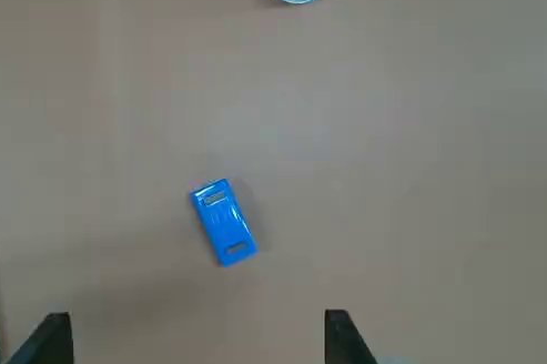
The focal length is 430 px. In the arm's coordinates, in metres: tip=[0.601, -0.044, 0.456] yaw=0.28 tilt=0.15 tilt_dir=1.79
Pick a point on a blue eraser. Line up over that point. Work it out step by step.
Blue eraser: at (215, 204)
Where the gripper would land: (217, 215)
Offset right in the image ~ -0.002 m
Offset up in the image ~ 0.014 m
Image right, in the arm's axes = (cos(yaw), sin(yaw)) = (cos(0.28), sin(0.28)) = (0.961, 0.276)
Image up, in the arm's axes = (-sin(yaw), cos(yaw)) = (-0.276, 0.961)
Move = offset right * image right + offset up * image up = -0.002 * (0.961, 0.276) + 0.014 * (-0.276, 0.961) = (-0.006, 0.013) m
New position = tip + move = (0.601, -0.044) + (-0.006, 0.013) = (0.595, -0.031) m
Length of the move = sqrt((-0.006)**2 + 0.013**2) = 0.014 m
Lined up already (within 0.02 m)? 0.014 < 0.02, so yes
